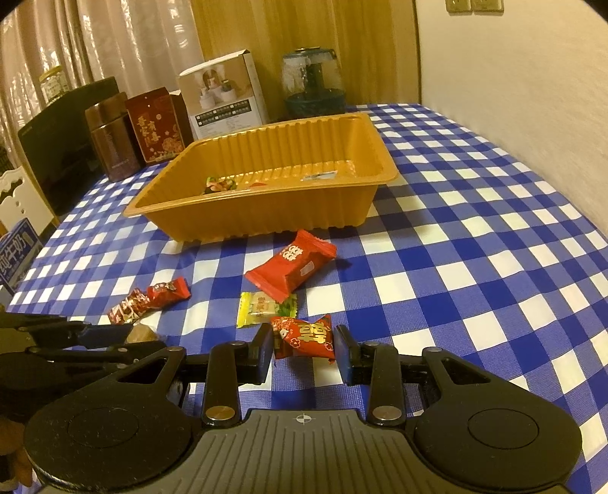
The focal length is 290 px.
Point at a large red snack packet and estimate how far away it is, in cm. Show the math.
Location: (294, 265)
Edges: (261, 290), (320, 239)
Size in pixels = sqrt((320 - 261)**2 + (290 - 239)**2) = 78 px
Physical size ~ 6.3 cm
Distance = focal length * physical size / size in pixels = 290 * 6.3 / 78 = 23.4 cm
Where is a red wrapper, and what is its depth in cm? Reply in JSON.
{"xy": [161, 294], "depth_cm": 23.7}
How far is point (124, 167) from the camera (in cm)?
52.7
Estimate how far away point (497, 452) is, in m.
0.04
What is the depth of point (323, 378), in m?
0.17
